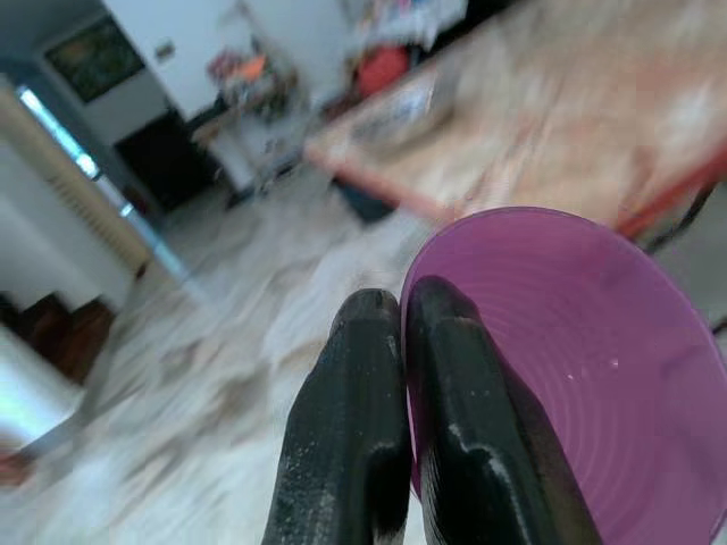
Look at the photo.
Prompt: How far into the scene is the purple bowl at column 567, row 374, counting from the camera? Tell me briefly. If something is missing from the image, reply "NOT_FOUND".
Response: I'd say 12.6cm.

